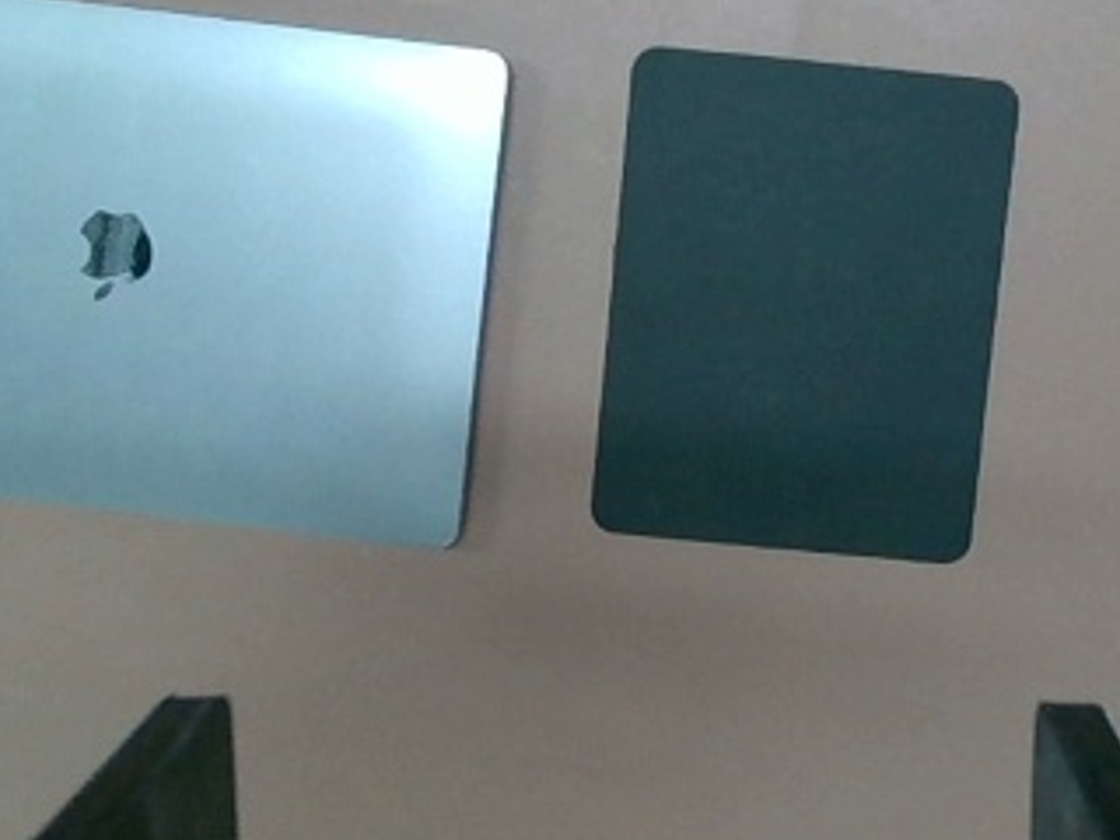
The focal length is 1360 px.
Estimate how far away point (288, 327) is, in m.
0.565
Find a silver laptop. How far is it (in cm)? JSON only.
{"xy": [145, 260], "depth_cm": 56.3}
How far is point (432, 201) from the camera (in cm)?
56.2
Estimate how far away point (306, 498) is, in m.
0.570
